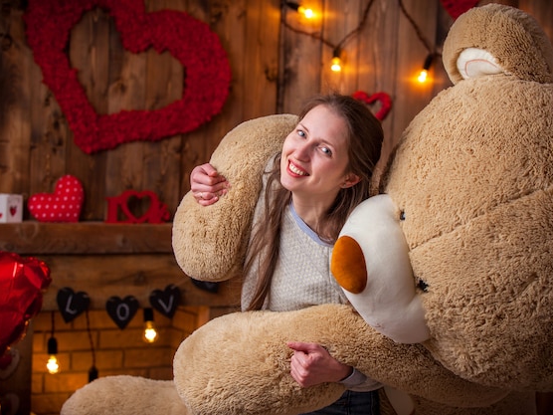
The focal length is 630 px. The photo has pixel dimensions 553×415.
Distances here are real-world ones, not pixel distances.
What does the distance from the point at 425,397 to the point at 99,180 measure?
1859mm

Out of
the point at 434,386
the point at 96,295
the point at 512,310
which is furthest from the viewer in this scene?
the point at 96,295

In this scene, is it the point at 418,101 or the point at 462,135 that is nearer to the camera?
the point at 462,135

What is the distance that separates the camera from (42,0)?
2.47 m

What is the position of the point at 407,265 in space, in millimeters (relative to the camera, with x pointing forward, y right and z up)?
(946, 196, -86)

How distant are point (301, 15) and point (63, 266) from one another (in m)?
1.51

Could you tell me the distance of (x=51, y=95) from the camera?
2529 millimetres

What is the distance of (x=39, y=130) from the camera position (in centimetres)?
253

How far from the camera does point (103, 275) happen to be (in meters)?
2.42

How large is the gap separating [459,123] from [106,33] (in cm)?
200

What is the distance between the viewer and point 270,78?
113 inches

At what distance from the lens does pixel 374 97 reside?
2.85 meters

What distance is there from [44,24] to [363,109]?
180 centimetres

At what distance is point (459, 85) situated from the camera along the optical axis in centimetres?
102

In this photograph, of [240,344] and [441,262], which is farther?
[240,344]

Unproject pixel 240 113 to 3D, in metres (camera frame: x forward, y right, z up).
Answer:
(2.82, -0.16, 0.42)

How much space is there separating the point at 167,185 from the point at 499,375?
198 cm

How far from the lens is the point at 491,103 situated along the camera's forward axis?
0.94 metres

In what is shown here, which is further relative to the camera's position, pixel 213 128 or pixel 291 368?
pixel 213 128

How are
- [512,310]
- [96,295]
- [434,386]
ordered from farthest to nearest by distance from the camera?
[96,295]
[434,386]
[512,310]

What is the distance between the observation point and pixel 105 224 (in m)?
2.44

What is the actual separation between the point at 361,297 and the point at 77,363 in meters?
2.37

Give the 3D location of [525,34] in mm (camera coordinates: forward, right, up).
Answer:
(948, 373, 259)
